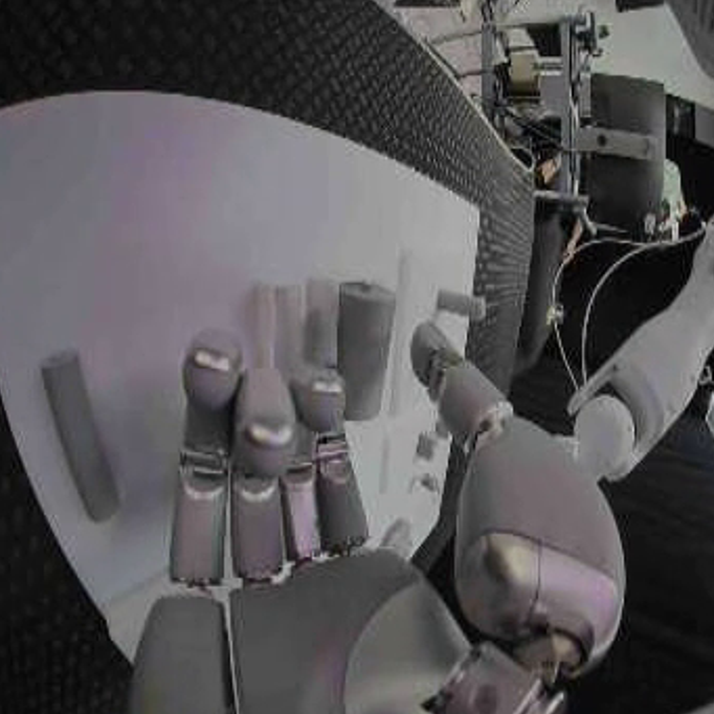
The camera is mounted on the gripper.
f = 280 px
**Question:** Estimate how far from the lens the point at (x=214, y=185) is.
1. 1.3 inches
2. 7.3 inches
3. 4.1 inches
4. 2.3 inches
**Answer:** 3

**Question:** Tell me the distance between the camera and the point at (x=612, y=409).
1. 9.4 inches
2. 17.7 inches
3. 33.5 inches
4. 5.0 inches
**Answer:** 1

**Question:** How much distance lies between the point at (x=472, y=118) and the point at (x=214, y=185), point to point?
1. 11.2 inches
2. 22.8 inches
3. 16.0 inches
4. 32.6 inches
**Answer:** 1

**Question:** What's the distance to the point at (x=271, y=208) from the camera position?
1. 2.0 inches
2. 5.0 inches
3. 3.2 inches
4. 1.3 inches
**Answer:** 2

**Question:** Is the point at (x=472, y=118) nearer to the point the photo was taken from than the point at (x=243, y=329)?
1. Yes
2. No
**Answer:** 2

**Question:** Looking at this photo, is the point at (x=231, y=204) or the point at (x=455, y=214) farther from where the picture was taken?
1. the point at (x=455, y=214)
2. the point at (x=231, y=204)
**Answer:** 1

